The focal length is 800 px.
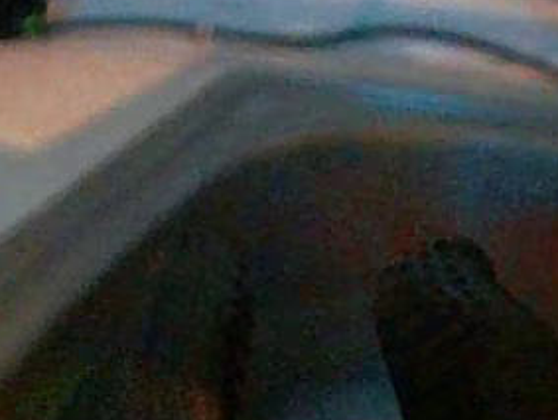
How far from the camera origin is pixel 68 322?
228mm

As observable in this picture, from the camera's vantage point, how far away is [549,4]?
16.64 inches

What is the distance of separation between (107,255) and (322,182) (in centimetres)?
13.4

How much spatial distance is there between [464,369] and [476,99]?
0.33 m

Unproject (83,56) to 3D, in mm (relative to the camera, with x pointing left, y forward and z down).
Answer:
(108, 434, -85)

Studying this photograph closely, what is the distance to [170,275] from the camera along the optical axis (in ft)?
0.28

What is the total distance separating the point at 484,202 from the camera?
1.221 ft

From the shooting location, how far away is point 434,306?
87 millimetres

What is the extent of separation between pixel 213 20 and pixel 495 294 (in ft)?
1.34

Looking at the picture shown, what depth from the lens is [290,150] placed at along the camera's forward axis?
35.3 cm

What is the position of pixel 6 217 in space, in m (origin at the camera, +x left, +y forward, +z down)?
(0.092, 0.265, 0.002)

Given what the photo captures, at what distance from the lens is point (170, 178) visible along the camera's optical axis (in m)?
0.30

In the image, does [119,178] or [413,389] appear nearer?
[413,389]

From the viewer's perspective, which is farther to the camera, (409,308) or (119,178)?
(119,178)

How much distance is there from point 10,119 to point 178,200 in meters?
0.10

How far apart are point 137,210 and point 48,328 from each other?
7.1 cm

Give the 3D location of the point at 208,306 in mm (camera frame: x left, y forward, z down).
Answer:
(7, 81, 10)

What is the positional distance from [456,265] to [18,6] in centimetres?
43.6

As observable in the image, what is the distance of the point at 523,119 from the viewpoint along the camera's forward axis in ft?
1.24

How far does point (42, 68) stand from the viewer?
1.352 feet
